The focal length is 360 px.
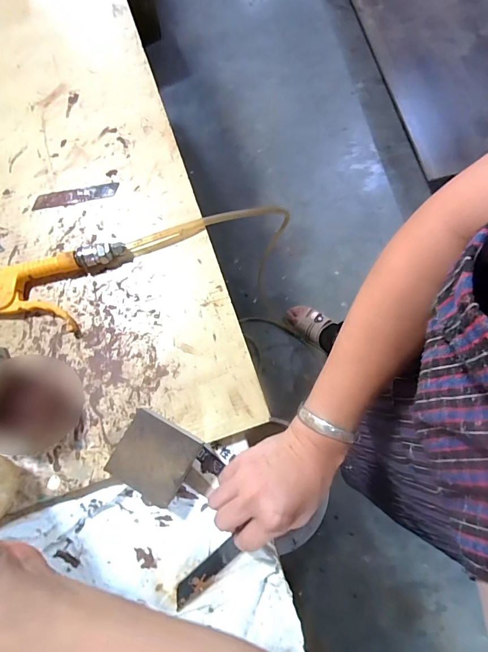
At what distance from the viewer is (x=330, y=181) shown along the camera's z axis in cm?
150.2

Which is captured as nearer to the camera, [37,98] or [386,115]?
[37,98]

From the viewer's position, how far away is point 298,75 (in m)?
1.62

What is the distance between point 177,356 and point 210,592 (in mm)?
230

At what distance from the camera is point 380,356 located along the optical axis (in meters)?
0.29

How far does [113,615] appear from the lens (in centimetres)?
21.4

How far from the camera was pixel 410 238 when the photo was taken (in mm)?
261

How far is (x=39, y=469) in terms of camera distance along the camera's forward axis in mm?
358

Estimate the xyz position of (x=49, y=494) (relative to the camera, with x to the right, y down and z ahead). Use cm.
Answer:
(-19.2, 16.6, 35.5)

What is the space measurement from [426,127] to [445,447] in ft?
5.37

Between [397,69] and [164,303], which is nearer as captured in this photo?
[164,303]

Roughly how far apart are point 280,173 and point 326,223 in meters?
0.30

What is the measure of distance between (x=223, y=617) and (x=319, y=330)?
98.4 cm

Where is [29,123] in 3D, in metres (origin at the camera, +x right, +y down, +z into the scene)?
(-0.270, -0.254, 0.453)

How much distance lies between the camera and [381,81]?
156.3cm

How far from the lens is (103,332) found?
15.39 inches

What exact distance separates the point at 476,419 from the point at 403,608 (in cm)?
131.2

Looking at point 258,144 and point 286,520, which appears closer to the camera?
point 286,520

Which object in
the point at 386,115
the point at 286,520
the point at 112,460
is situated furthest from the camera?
the point at 386,115

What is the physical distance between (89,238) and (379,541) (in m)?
1.26

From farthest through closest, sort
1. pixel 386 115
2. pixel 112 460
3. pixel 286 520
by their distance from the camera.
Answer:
pixel 386 115 > pixel 112 460 > pixel 286 520

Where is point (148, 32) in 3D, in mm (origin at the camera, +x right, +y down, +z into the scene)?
(-429, -1312, 1608)

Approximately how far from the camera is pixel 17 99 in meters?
0.46
